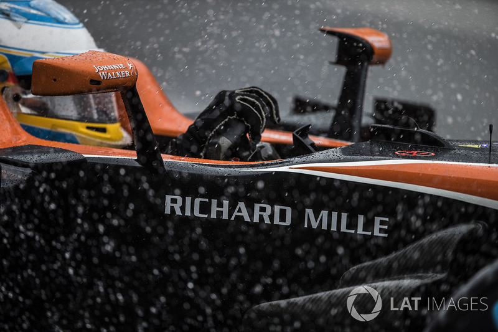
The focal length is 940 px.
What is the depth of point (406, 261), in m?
1.28
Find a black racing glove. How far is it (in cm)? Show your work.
Position in the image: (228, 125)
Edge pixels: (169, 152), (274, 99)
Apparent size = sqrt((274 - 169)^2 + (152 - 99)^2) = 118 px
Real size ≈ 21.0 cm
Depth = focal length * real size / apparent size = 940 * 21.0 / 118 = 167.3 cm
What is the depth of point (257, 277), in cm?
134.6
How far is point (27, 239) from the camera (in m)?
1.39
